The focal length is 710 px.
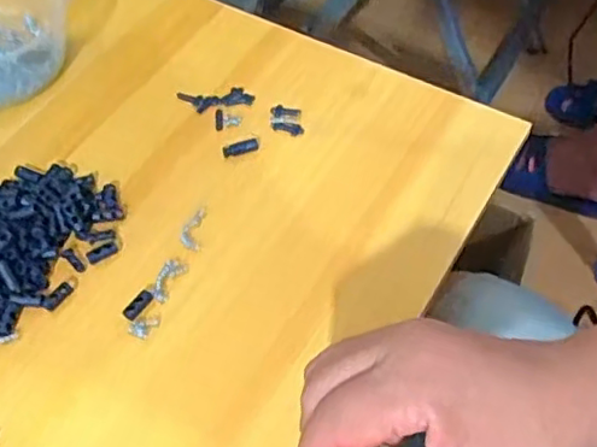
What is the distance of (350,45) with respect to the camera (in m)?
1.307

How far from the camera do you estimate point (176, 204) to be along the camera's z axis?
43.3cm

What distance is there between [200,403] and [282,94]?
0.220 m

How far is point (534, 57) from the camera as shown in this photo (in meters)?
1.193

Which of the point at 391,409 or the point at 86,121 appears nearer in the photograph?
the point at 391,409

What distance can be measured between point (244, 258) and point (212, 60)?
162mm

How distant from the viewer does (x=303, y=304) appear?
1.313 feet

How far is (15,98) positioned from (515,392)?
374mm

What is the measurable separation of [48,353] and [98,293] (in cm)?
4.2

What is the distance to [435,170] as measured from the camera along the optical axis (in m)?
0.454

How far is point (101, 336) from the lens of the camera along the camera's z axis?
38.0 cm

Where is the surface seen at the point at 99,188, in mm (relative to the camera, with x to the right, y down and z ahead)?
(-122, -21, 434)

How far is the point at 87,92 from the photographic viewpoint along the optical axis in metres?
0.487

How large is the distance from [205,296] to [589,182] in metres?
0.742

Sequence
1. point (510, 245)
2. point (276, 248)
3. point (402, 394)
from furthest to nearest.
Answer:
1. point (510, 245)
2. point (276, 248)
3. point (402, 394)

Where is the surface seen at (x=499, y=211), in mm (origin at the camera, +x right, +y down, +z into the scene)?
(220, -13, 775)

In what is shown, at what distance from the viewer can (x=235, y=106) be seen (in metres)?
0.476

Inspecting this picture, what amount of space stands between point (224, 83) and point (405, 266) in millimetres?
184

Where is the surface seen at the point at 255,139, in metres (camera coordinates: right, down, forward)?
(-0.028, -0.055, 0.460)

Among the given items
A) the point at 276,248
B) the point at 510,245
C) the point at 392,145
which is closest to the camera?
the point at 276,248

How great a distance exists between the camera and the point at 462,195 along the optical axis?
0.434 meters

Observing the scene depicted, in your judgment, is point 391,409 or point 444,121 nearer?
point 391,409
